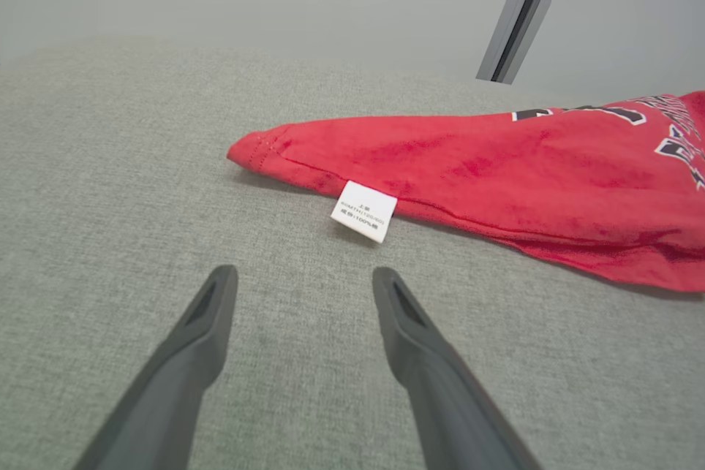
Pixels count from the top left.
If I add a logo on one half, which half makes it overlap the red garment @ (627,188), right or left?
right
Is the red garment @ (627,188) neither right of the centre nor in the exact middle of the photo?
no
